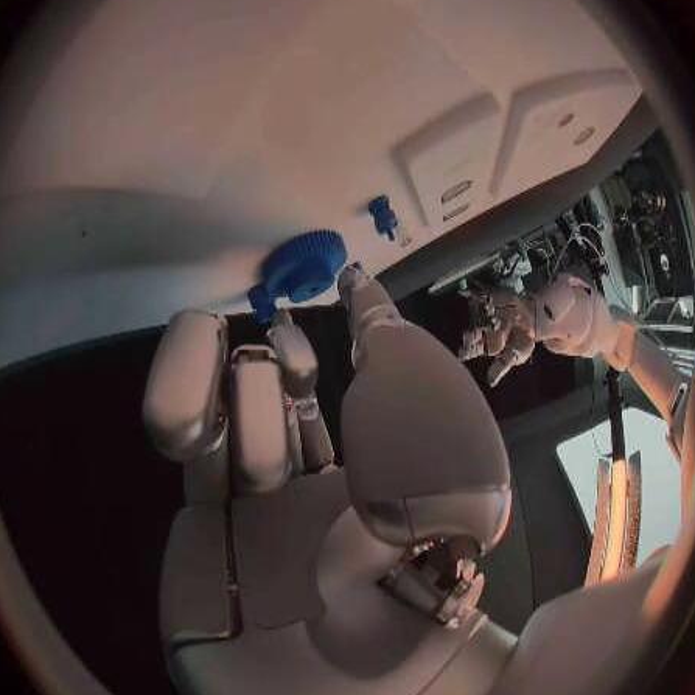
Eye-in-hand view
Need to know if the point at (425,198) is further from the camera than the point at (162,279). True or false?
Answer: True
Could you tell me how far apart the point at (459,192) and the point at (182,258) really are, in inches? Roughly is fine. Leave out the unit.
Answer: 7
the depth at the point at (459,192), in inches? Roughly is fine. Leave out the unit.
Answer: 5
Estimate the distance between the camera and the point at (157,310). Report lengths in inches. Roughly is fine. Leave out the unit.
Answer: 4
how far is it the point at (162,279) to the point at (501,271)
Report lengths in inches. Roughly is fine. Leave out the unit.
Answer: 68
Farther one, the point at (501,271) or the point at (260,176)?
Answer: point at (501,271)
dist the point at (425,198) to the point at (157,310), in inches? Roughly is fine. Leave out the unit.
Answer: 7
